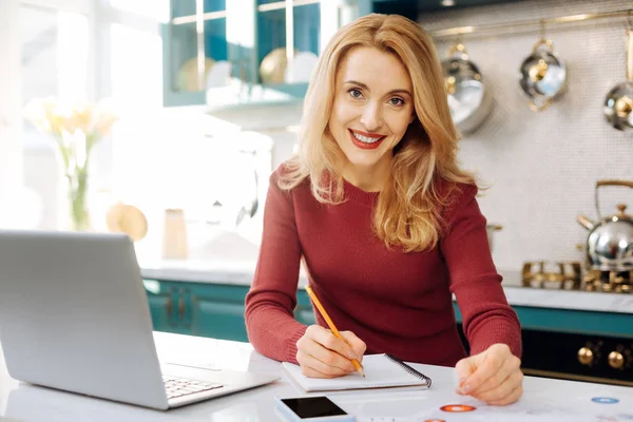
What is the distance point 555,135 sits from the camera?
2756 millimetres

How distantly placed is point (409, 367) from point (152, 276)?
2.07 meters

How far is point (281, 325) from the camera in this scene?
1.35 meters

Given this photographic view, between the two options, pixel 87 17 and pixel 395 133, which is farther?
pixel 87 17

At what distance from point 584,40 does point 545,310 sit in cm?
106

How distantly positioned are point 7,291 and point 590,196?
86.7 inches

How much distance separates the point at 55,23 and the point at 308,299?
226 cm

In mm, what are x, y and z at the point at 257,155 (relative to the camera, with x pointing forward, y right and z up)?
(3477, -275, 260)

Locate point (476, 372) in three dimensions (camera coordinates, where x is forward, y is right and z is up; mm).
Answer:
(996, 215, -218)

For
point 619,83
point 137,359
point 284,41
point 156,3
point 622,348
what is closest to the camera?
point 137,359

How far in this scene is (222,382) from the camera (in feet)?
3.52

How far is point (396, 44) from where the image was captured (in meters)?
1.49

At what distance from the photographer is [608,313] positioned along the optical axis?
2152 mm

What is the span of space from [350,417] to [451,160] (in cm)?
90

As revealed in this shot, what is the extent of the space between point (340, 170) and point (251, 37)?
1.64 m

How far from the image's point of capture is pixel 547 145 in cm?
278

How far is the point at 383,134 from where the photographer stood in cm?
152

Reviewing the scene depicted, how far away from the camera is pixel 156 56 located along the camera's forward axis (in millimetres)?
3891

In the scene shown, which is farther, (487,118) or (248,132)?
(248,132)

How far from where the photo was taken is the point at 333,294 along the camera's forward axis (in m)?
1.61

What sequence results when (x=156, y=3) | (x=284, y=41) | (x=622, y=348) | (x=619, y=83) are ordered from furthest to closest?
(x=156, y=3) → (x=284, y=41) → (x=619, y=83) → (x=622, y=348)

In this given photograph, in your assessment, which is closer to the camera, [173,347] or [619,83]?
[173,347]

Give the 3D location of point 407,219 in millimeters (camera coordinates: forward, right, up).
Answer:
(1575, 194, -19)
